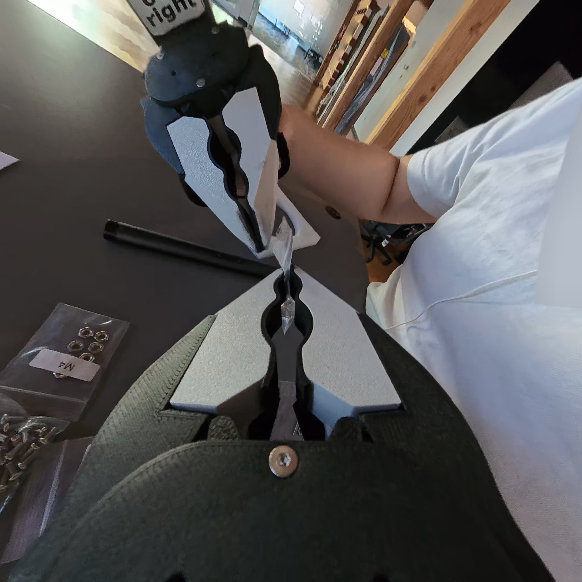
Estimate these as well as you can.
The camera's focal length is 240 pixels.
- 3D distance between the white T-shirt at (472, 283) and pixel (376, 226): 255.6cm
- the white T-shirt at (472, 283) distance from lens: 21.7cm
- the black tube at (176, 242) distance to camera: 21.1cm
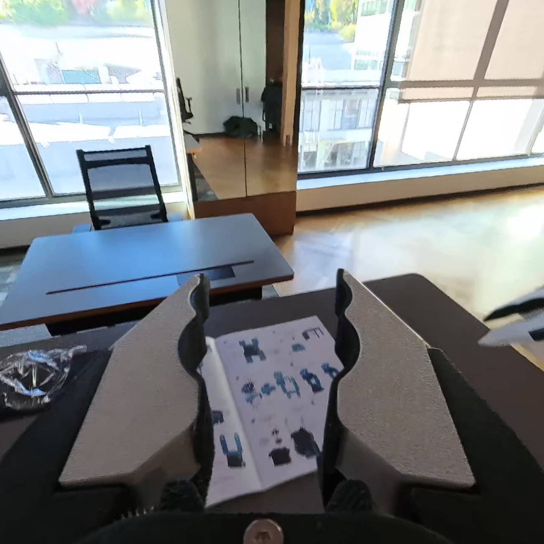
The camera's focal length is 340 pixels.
- 3D distance between the floor at (460, 242) and pixel (451, 174): 122.3cm
- the floor at (460, 242) distance from lens: 331.7cm
- pixel (163, 335) distance to camera: 9.6cm
